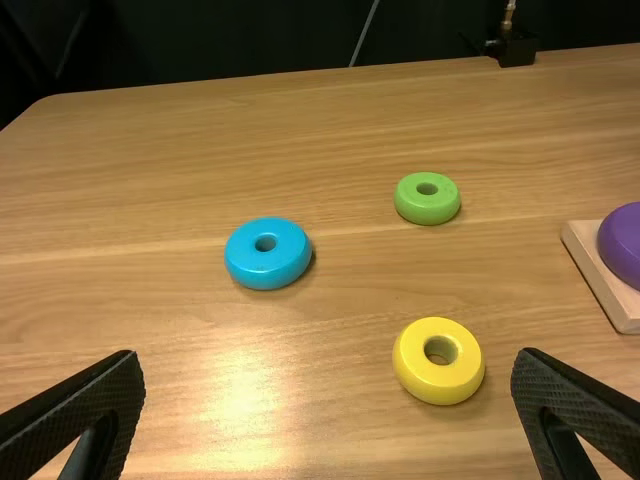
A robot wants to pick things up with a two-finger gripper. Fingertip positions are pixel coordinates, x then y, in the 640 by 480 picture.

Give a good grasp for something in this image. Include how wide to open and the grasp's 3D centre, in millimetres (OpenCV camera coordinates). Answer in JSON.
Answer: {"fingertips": [[380, 199], [472, 209]], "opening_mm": 74, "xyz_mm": [84, -27, 321]}

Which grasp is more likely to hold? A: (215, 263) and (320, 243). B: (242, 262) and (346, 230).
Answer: A

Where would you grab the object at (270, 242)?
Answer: [[213, 272], [323, 246]]

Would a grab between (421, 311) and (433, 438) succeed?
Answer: Yes

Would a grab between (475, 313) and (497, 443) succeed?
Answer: No

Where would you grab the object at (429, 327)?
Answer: [[376, 348], [500, 390]]

